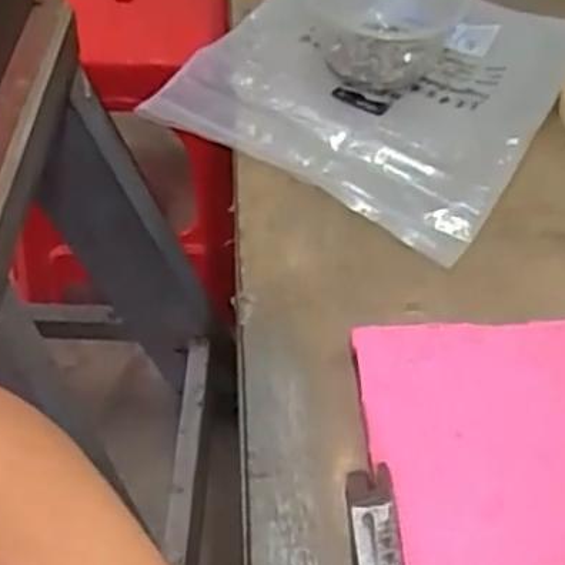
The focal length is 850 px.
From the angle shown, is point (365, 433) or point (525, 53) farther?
point (525, 53)

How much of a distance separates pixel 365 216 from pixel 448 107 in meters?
0.127

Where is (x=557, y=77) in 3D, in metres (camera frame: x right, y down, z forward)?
(0.188, -0.140, 0.561)

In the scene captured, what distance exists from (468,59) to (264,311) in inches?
10.63

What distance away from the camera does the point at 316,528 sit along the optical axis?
400 millimetres

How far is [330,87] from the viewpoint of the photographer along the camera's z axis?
583 millimetres

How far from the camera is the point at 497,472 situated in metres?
0.400

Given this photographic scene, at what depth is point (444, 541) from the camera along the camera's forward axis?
37.9 centimetres

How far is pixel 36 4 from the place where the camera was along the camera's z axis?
693mm

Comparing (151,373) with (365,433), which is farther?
(151,373)

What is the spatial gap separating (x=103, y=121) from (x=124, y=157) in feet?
0.174

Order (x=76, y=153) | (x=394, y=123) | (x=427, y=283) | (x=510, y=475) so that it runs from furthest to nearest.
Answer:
(x=76, y=153) > (x=394, y=123) > (x=427, y=283) > (x=510, y=475)

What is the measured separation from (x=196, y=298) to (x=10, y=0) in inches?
16.55

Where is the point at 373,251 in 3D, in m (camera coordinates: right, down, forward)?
(0.053, -0.018, 0.497)

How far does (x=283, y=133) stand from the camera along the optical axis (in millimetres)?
563

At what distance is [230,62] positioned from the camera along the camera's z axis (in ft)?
1.939

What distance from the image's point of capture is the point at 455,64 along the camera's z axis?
604mm

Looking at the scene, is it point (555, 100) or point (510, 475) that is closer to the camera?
point (510, 475)

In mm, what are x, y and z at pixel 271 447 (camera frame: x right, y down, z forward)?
(-5, 79, 423)

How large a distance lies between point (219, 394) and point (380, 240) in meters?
0.697

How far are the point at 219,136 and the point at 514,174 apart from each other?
0.192 m

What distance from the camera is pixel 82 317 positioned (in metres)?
1.109

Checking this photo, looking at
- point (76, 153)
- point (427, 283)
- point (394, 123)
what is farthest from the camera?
point (76, 153)
